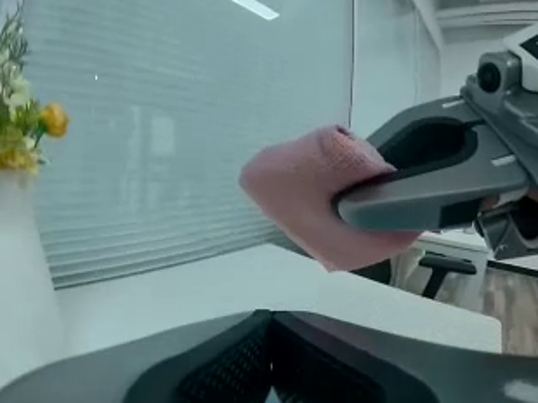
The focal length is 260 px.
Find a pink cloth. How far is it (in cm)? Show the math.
Location: (294, 179)
Endpoints: (294, 239), (379, 153)
Size in pixels = sqrt((379 - 294)^2 + (239 - 153)^2) = 121 px
Physical size: about 7.0 cm
Distance = focal length * physical size / size in pixels = 260 * 7.0 / 121 = 15.0 cm
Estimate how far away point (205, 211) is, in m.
0.652
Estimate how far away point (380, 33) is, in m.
1.204
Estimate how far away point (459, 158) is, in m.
0.121
